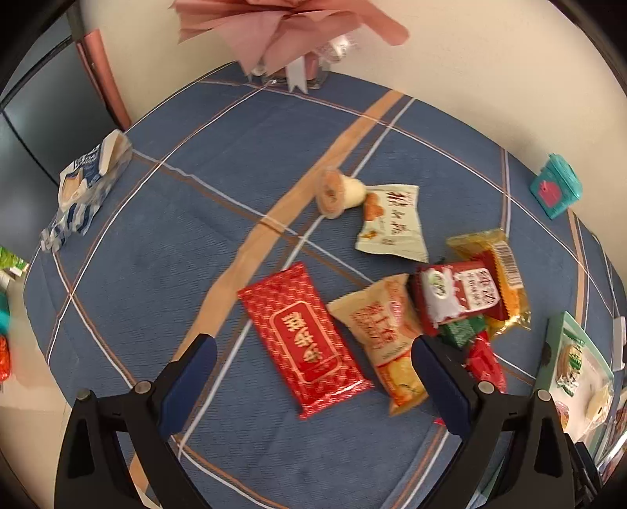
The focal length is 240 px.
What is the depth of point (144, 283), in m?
0.20
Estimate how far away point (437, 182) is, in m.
0.25
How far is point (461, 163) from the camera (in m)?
0.27
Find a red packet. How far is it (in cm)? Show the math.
Pixel: (288, 313)
Edge pixels: (271, 356), (333, 325)
Size in the image = sqrt((333 - 271)^2 + (356 - 325)^2) = 69 px
True size: about 5.3 cm
Depth = focal length * true size / size in the image = 240 * 5.3 / 69 = 18.4 cm
